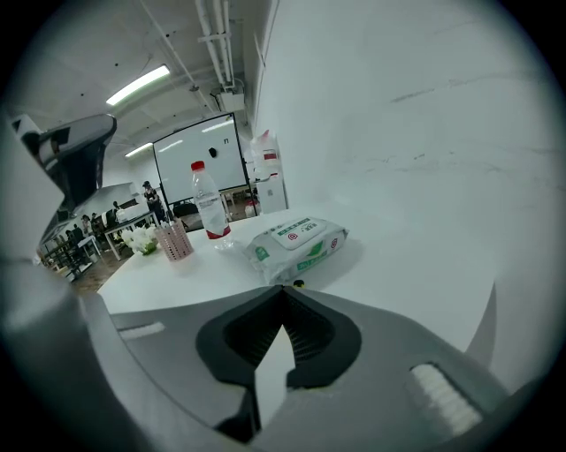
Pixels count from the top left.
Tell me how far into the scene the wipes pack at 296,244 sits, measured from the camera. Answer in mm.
215 mm
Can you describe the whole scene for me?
A gripper is facing a white table with a soft white and green pack, a clear bottle with a red cap, and a pinkish holder on it. A pale wall runs along the right side. Behind the table is a large room with a whiteboard, bright ceiling lights, and people and desks further back.
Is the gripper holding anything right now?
No, the gripper doesn't appear to be holding anything.
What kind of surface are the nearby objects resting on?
They are resting on a smooth white tabletop.
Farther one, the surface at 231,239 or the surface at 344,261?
The surface at 231,239
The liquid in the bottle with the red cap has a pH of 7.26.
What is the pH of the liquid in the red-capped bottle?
A pH of 7.26.
